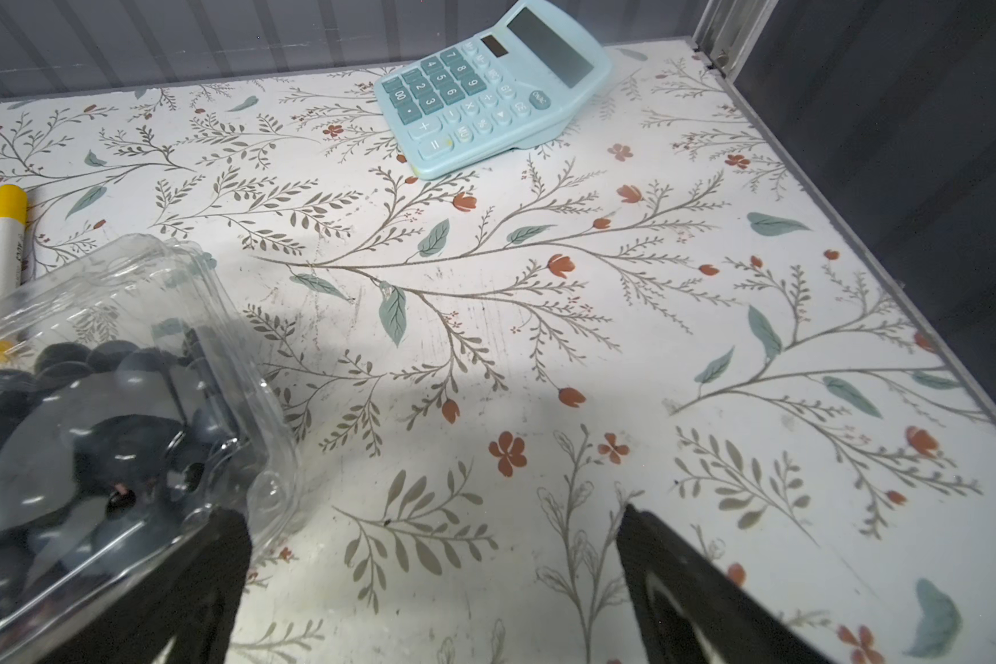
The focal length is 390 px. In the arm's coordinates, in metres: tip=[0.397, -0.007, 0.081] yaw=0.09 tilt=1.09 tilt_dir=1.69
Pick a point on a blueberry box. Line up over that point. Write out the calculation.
Blueberry box: pixel (86, 430)
Where the gripper would land: (449, 562)
Gap right in the image ≈ -0.106 m
Gap up in the image ≈ 0.025 m
Image right, in the arm's axes = (cos(yaw), sin(yaw)) = (cos(0.09), sin(0.09)) = (0.996, 0.090)
Image up, in the arm's axes = (-sin(yaw), cos(yaw)) = (-0.090, 0.996)
Move = gap right × image right + gap up × image up = -0.106 × (0.996, 0.090) + 0.025 × (-0.090, 0.996) = (-0.108, 0.015) m
Goal = tip + move = (0.397, -0.007) + (-0.108, 0.015) = (0.289, 0.008) m
Distance to move = √((-0.108)² + 0.015²) = 0.109 m
Lined up already (within 0.02 m)? 0.109 ≥ 0.02, so no
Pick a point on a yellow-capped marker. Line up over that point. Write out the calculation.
Yellow-capped marker: pixel (6, 238)
Where the gripper would land: (449, 562)
Gap right in the image ≈ -0.276 m
Gap up in the image ≈ 0.158 m
Image right, in the arm's axes = (cos(yaw), sin(yaw)) = (cos(0.09), sin(0.09)) = (0.996, 0.090)
Image up, in the arm's axes = (-sin(yaw), cos(yaw)) = (-0.090, 0.996)
Move = gap right × image right + gap up × image up = -0.276 × (0.996, 0.090) + 0.158 × (-0.090, 0.996) = (-0.289, 0.133) m
Goal = tip + move = (0.397, -0.007) + (-0.289, 0.133) = (0.108, 0.126) m
Distance to move = √((-0.289)² + 0.133²) = 0.318 m
Lined up already (within 0.02 m)? 0.318 ≥ 0.02, so no
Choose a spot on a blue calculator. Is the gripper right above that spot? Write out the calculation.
Blue calculator: pixel (490, 89)
Where the gripper would land: (449, 562)
Gap right in the image ≈ 0.030 m
Gap up in the image ≈ 0.266 m
Image right, in the arm's axes = (cos(yaw), sin(yaw)) = (cos(0.09), sin(0.09)) = (0.996, 0.090)
Image up, in the arm's axes = (-sin(yaw), cos(yaw)) = (-0.090, 0.996)
Move = gap right × image right + gap up × image up = 0.030 × (0.996, 0.090) + 0.266 × (-0.090, 0.996) = (0.006, 0.268) m
Goal = tip + move = (0.397, -0.007) + (0.006, 0.268) = (0.403, 0.261) m
Distance to move = √(0.006² + 0.268²) = 0.268 m
Lined up (within 0.02 m)? 0.268 ≥ 0.02, so no
